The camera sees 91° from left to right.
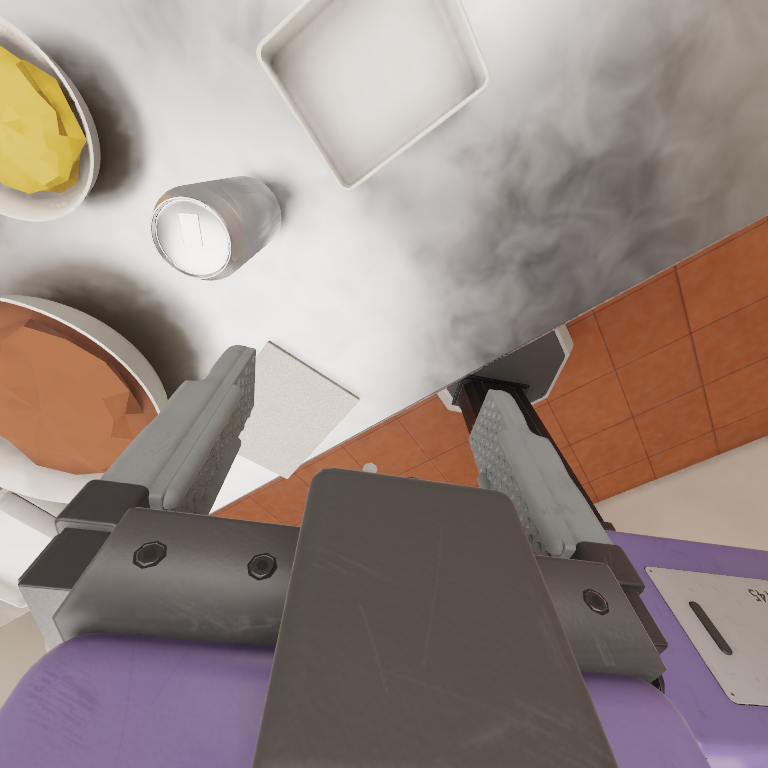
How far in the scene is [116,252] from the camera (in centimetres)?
43.3

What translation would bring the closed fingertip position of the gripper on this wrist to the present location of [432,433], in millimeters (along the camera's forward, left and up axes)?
(1579, -231, -224)

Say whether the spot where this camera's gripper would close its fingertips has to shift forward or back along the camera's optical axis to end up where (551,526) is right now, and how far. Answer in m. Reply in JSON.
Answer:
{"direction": "back", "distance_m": 0.060}

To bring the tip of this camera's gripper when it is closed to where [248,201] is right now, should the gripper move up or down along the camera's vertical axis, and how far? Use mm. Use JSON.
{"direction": "up", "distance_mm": 160}

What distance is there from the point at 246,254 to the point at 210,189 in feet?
0.164

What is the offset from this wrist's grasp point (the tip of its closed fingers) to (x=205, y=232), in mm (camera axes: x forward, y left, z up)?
(119, 126, 118)

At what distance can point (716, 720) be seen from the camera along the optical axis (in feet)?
1.180

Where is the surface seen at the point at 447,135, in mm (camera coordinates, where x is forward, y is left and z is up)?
(380, -64, 252)

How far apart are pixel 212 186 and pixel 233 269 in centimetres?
6.2

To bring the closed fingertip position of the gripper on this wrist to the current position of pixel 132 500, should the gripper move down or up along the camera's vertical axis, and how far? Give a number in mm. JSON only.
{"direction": "down", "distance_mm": 19}

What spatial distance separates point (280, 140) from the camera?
1.245ft

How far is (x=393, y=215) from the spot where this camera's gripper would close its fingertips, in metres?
0.325

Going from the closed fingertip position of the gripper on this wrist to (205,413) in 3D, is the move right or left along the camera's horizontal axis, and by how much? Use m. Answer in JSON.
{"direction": "left", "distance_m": 0.045}

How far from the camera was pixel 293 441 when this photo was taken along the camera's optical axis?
57.5 cm

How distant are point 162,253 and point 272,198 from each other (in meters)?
0.145

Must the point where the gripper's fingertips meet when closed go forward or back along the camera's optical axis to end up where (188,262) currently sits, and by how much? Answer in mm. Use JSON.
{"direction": "forward", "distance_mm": 130}

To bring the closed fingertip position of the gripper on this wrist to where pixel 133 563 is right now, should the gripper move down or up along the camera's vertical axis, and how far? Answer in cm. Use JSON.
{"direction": "down", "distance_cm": 2.3}

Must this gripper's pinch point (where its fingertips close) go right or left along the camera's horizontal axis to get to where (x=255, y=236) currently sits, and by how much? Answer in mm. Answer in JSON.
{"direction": "left", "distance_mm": 103}

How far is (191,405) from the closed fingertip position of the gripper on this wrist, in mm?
71

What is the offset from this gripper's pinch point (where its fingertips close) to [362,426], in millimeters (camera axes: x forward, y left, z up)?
(415, 27, -60)
